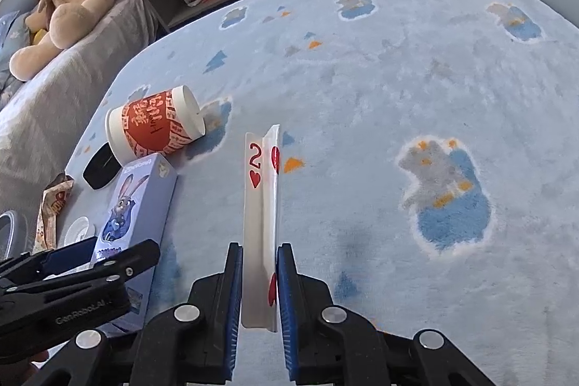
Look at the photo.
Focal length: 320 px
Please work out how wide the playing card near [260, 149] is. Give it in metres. 0.013
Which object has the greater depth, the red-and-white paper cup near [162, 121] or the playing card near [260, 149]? red-and-white paper cup
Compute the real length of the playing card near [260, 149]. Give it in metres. 0.078
